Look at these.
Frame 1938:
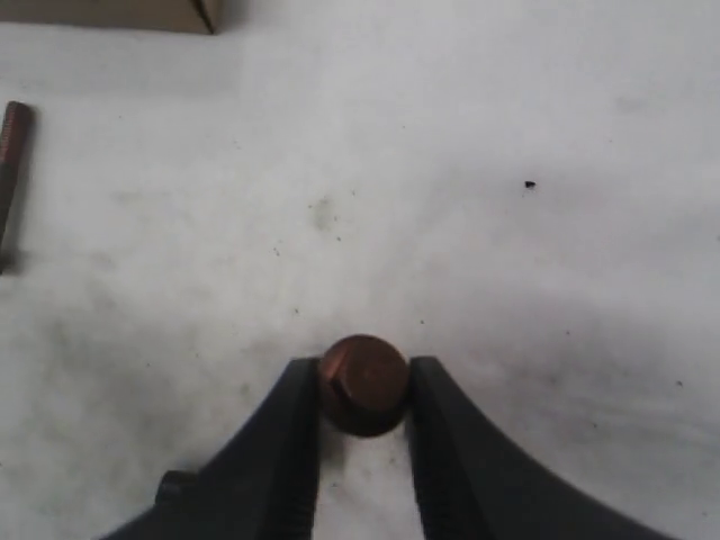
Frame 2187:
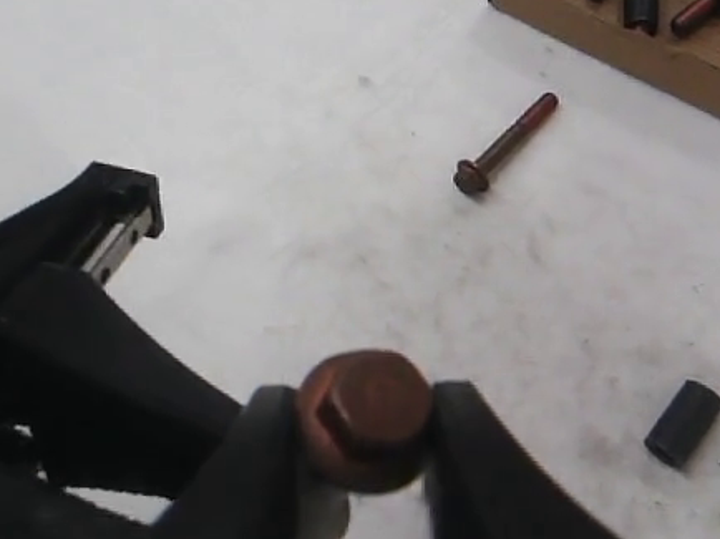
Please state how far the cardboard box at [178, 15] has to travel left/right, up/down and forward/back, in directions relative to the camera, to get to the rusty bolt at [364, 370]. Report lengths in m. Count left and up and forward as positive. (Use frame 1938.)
(-0.071, -0.112, -0.108)
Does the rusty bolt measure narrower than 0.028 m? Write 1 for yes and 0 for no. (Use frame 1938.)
1
